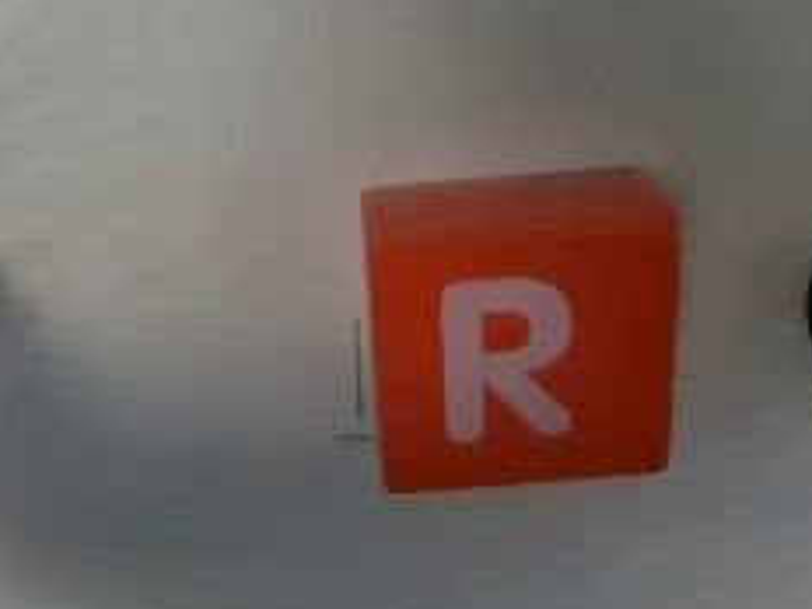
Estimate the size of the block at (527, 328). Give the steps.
True size ≈ 3.1 cm
Edges: (516, 175), (539, 482)
Apparent size = sqrt((539 - 516)^2 + (482 - 175)^2) = 308 px
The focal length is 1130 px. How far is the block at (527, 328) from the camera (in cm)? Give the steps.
Distance from the camera = focal length * true size / apparent size = 1130 * 3.1 / 308 = 11.4 cm
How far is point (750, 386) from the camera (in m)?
0.129
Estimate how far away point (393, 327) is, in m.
0.109
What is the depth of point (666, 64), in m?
0.114
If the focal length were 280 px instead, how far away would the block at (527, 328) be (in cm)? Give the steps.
Distance from the camera = focal length * true size / apparent size = 280 * 3.1 / 308 = 2.8 cm
